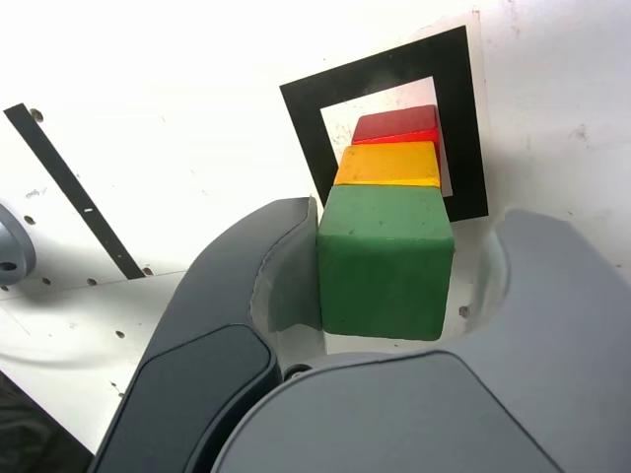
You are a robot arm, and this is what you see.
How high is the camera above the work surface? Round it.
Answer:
21 centimetres
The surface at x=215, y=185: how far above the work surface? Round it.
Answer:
0 centimetres
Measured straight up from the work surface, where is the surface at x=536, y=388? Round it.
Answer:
17 centimetres
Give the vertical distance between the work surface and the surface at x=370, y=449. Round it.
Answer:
19 centimetres
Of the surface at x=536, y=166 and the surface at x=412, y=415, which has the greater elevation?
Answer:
the surface at x=412, y=415
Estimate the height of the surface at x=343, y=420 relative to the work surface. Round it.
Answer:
18 centimetres
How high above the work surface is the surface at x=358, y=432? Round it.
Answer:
18 centimetres
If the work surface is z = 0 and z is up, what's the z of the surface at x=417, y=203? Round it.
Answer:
10 centimetres
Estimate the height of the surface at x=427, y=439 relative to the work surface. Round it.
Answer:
18 centimetres
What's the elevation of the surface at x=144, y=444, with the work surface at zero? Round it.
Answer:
19 centimetres
